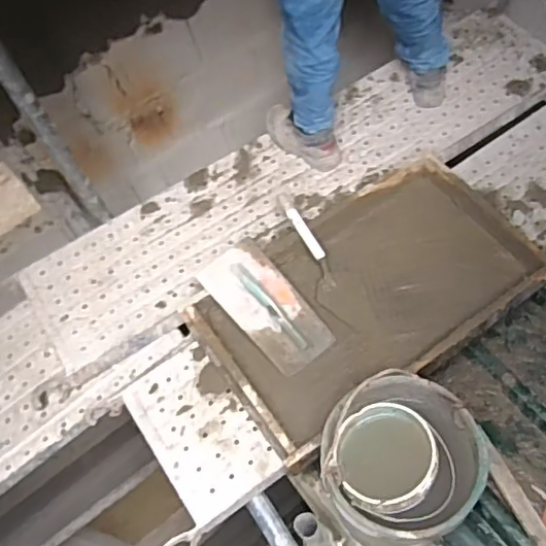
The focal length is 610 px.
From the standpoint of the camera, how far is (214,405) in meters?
1.468

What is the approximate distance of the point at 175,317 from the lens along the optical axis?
62.82 inches

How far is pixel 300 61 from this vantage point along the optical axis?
59.68 inches

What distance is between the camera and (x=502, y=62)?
192.2cm

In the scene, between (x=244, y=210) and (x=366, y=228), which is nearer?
(x=366, y=228)

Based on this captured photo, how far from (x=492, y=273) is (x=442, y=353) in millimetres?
282

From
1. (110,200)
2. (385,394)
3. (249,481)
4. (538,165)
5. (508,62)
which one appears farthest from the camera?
(110,200)

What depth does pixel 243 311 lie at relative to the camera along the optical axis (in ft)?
4.845

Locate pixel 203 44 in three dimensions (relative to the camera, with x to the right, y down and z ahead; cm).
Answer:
(-22.1, -78.1, 220.0)

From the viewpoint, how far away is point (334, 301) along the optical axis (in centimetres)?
151.1

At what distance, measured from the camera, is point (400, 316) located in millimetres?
1495

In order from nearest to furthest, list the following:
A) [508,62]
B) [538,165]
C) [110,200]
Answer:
[538,165], [508,62], [110,200]

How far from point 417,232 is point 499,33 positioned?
0.899 meters

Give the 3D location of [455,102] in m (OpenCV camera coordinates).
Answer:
(0.579, -0.528, 1.866)

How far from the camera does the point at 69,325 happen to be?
1629 mm

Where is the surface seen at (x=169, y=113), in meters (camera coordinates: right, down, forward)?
(-0.352, -0.564, 2.289)

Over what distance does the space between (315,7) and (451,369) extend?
0.930 metres

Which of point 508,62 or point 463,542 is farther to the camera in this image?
point 508,62

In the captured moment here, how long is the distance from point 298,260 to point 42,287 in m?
0.709

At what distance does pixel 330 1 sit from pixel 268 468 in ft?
3.508

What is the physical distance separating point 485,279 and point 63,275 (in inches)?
44.42

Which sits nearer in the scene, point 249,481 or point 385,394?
point 385,394

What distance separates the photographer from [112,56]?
207.0 centimetres
